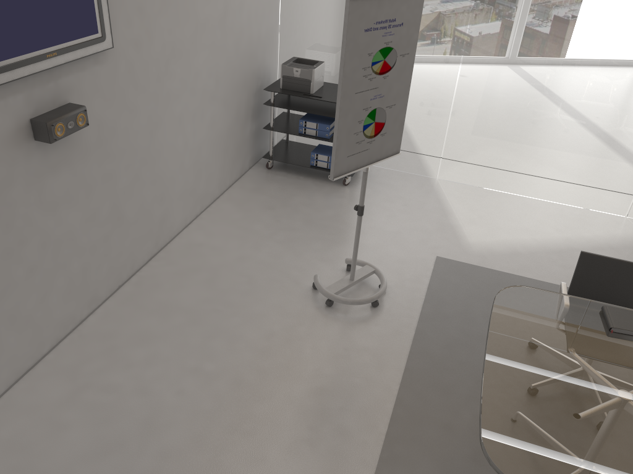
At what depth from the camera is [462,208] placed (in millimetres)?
5350

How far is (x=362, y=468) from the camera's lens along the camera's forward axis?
2857 millimetres

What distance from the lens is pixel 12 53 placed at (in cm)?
258

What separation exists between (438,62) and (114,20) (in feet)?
10.3

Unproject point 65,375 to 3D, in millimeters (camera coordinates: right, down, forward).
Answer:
(-1488, 822, 3246)

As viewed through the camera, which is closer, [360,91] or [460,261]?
[360,91]

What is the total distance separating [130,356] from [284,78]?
310cm

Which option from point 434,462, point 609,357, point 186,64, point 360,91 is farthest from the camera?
point 186,64

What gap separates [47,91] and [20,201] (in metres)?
0.60

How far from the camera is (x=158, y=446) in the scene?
9.46 feet

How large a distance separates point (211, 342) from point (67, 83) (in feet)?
5.80

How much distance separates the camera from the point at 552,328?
9.16 feet

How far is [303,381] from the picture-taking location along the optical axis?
333cm

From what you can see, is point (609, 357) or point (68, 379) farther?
point (68, 379)

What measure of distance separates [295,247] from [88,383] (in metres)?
1.95

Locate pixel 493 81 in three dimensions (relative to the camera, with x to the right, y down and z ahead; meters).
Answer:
(1.68, -1.48, 5.21)

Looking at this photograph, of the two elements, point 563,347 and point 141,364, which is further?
point 141,364

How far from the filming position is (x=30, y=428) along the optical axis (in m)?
2.93

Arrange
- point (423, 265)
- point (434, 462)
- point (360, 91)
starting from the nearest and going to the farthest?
point (434, 462) < point (360, 91) < point (423, 265)

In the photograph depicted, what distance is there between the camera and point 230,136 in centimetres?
516

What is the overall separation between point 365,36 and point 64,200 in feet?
6.48

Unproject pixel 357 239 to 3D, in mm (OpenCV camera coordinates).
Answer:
(289, 20, 3860)

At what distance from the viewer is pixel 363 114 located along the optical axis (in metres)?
3.29
